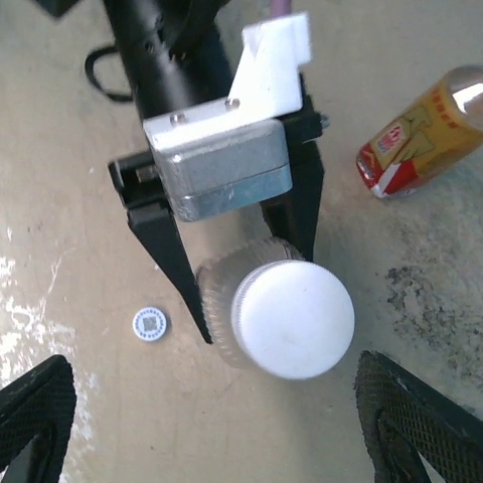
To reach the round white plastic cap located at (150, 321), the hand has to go left.
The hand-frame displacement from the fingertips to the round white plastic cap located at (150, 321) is 2.2 inches to the left, 5.9 inches down and 7.9 inches forward.
